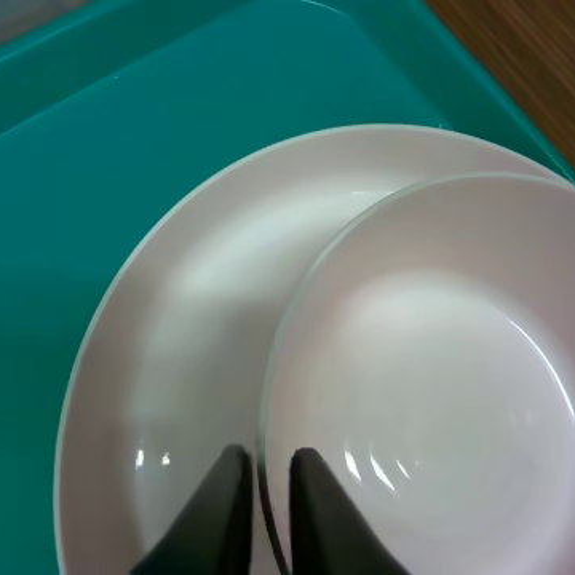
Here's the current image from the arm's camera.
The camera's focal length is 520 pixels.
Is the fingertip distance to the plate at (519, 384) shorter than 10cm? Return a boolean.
True

